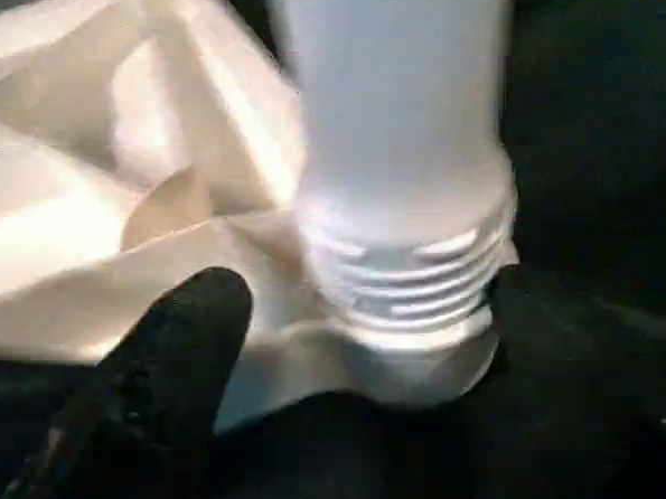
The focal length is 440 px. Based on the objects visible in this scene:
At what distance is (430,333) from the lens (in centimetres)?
8.9

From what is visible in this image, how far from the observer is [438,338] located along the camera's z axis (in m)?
0.089

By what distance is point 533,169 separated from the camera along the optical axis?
0.172m

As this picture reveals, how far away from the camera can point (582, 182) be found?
0.161 metres

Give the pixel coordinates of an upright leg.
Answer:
(395, 131)

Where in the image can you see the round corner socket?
(419, 358)

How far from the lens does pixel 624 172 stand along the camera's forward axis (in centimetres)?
16.1

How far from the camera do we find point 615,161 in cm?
16.7
